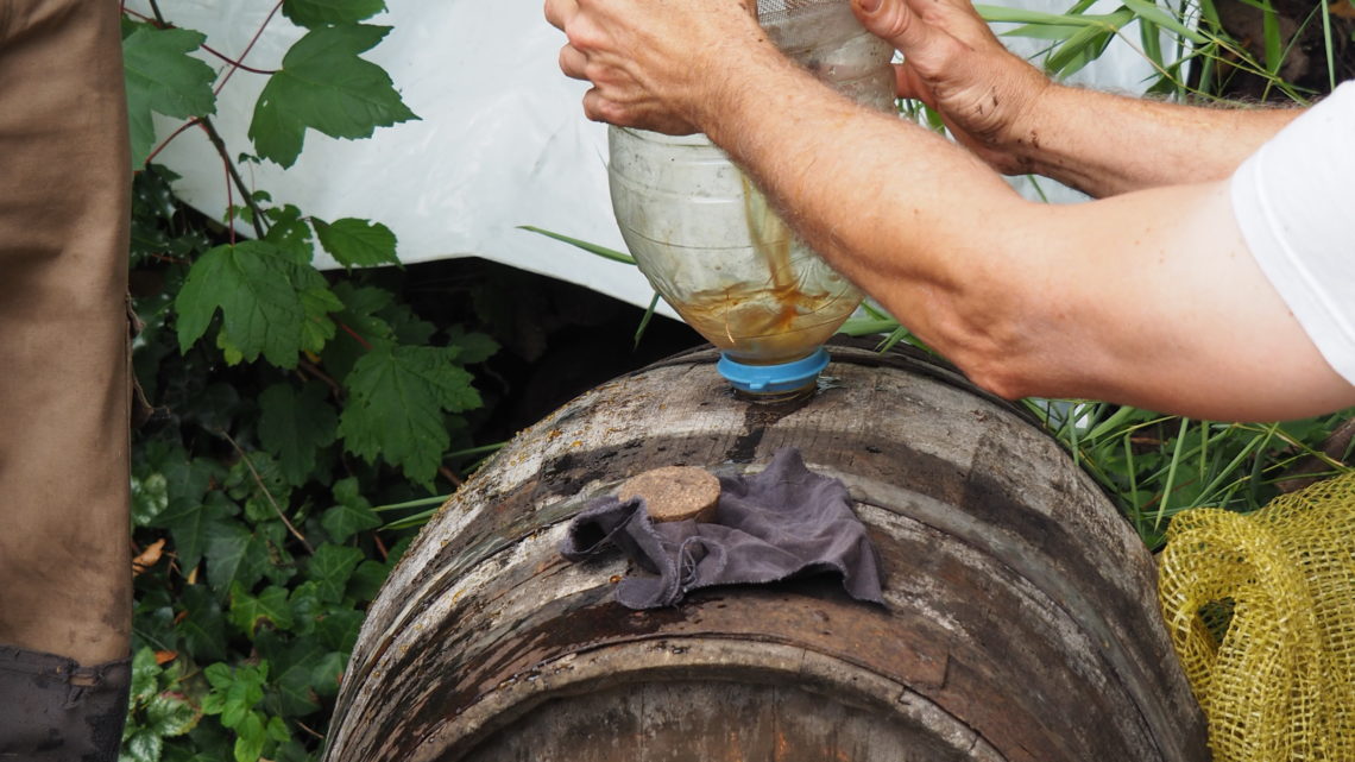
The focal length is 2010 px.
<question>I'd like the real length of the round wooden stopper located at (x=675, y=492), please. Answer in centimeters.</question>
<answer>5.1 cm</answer>
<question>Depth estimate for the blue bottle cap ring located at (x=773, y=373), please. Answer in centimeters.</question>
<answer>115.0 cm</answer>
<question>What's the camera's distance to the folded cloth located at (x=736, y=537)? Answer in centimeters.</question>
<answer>100.4 cm</answer>
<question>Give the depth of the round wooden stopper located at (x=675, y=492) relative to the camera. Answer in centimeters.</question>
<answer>102.8 cm</answer>
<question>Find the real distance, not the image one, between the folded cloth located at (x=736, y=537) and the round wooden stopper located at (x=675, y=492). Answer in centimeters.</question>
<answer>4.4 cm</answer>
